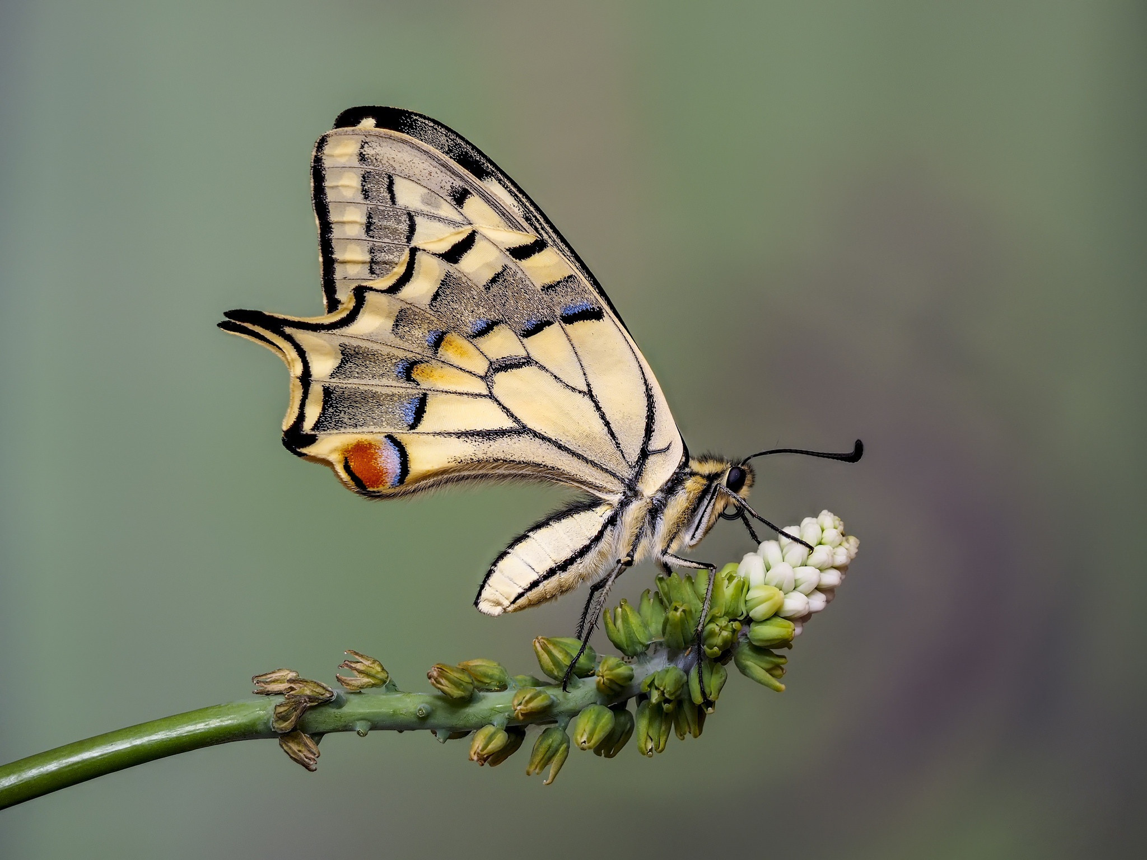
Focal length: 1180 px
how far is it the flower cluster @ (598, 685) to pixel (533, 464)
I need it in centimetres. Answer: 2.7 centimetres
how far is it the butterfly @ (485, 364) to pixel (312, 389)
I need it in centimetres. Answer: 1.5 centimetres
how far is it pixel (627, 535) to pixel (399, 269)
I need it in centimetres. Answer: 3.0 centimetres
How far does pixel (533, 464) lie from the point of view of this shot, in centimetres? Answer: 10.4 centimetres
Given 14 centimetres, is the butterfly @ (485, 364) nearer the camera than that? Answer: yes
